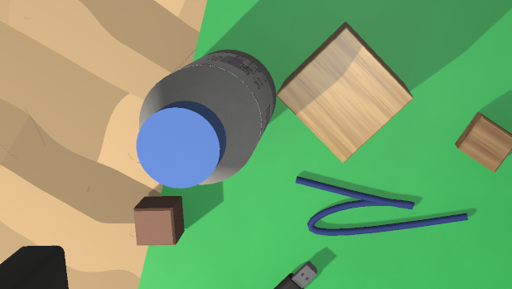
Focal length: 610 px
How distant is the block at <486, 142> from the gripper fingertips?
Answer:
Around 20.1 cm
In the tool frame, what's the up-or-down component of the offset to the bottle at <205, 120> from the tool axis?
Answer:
1.5 cm up
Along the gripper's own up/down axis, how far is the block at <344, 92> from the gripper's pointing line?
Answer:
1.5 cm up
